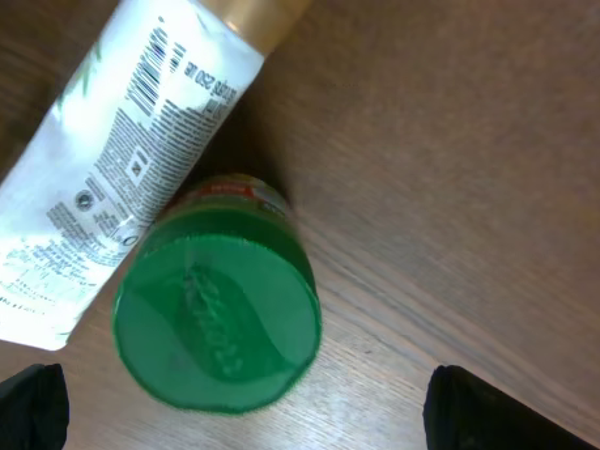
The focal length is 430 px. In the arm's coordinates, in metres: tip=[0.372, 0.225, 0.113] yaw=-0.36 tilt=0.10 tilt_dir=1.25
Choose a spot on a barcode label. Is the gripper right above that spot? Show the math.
Barcode label: pixel (143, 92)
Spot straight below the gripper: (240, 312)
Offset right in the image ≈ -0.034 m
Offset up in the image ≈ 0.063 m
Image right, in the arm's axes = (cos(yaw), sin(yaw)) = (cos(-0.36), sin(-0.36)) = (0.936, -0.352)
Image up, in the arm's axes = (-sin(yaw), cos(yaw)) = (0.352, 0.936)
Move = offset right × image right + offset up × image up = -0.034 × (0.936, -0.352) + 0.063 × (0.352, 0.936) = (-0.010, 0.071) m
Goal = tip + move = (0.372, 0.225) + (-0.010, 0.071) = (0.362, 0.296) m
Distance to move = √((-0.010)² + 0.071²) = 0.072 m
Lined up (within 0.02 m)? 0.072 ≥ 0.02, so no
